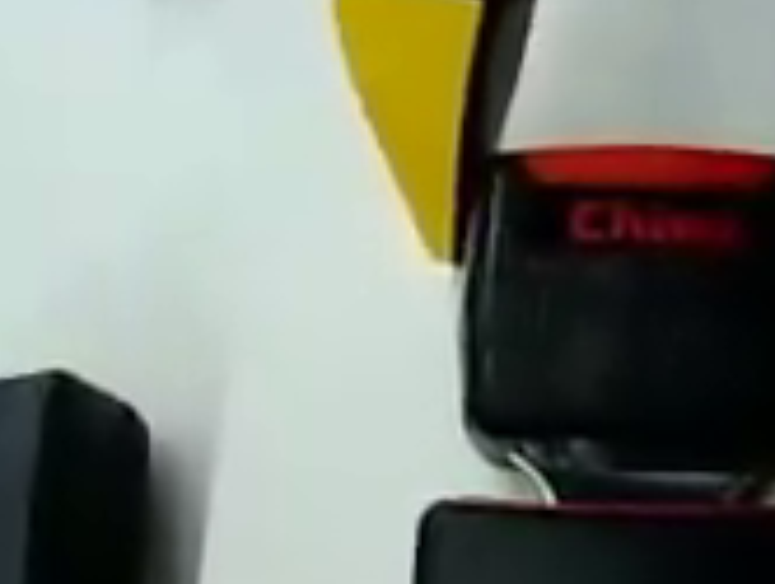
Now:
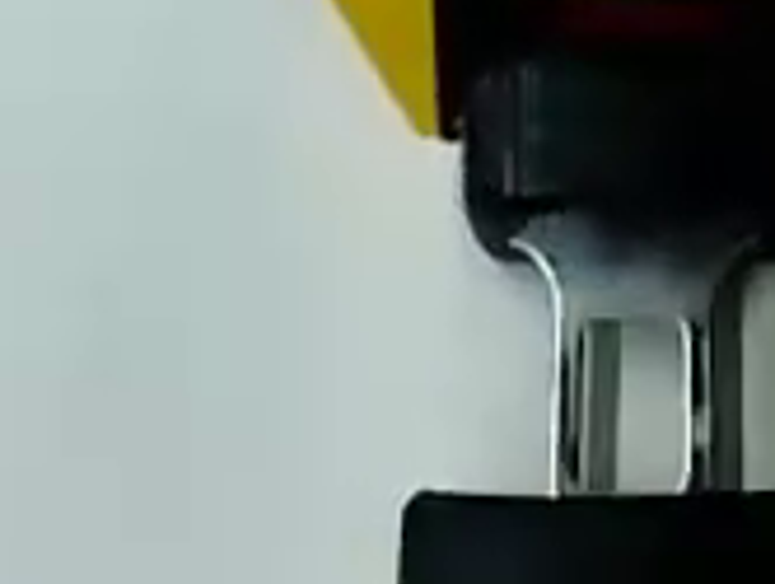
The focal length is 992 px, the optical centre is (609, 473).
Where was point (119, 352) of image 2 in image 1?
out of view
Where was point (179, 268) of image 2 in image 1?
out of view
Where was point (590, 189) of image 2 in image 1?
moved
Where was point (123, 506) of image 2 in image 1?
out of view
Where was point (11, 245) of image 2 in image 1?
out of view
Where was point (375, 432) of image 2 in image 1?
out of view
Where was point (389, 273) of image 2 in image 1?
out of view
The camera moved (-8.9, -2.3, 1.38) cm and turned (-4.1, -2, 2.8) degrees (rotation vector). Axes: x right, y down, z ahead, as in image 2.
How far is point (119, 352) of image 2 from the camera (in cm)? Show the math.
Match in image 1: out of view, so can't triangulate
Estimated depth ≈ 15.5 cm
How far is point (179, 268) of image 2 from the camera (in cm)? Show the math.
Match in image 1: out of view, so can't triangulate
Estimated depth ≈ 15.8 cm
